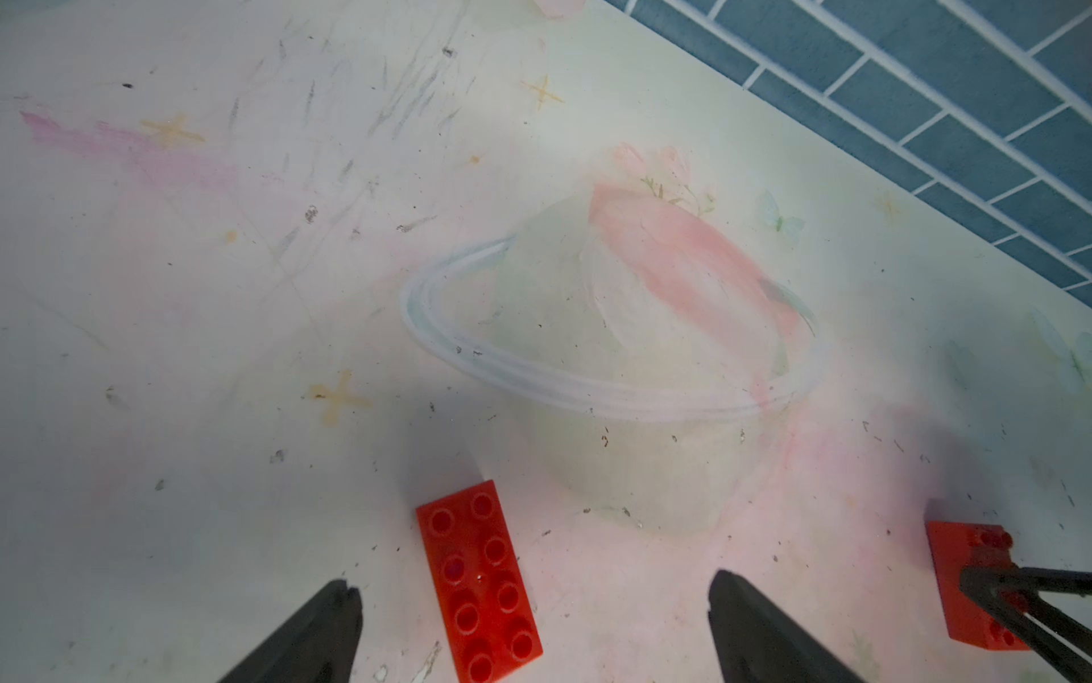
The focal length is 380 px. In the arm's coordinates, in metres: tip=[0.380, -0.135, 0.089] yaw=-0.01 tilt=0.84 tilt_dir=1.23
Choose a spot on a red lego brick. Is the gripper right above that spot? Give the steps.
Red lego brick: at (478, 581)
Going straight down, the gripper lands at: (483, 554)
Offset right in the image ≈ -0.002 m
Offset up in the image ≈ -0.009 m
Image right, in the arm's axes = (cos(yaw), sin(yaw)) = (cos(-0.01), sin(-0.01)) = (1.000, -0.010)
Image up, in the arm's axes = (-sin(yaw), cos(yaw)) = (0.010, 1.000)
Move = offset right × image right + offset up × image up = -0.002 × (1.000, -0.010) + (-0.009) × (0.010, 1.000) = (-0.002, -0.009) m
Target = tip + move = (0.380, -0.135) + (-0.002, -0.009) = (0.378, -0.144) m
Distance to move = √((-0.002)² + (-0.009)²) = 0.009 m
Lined up (within 0.02 m)? 0.009 < 0.02, so yes
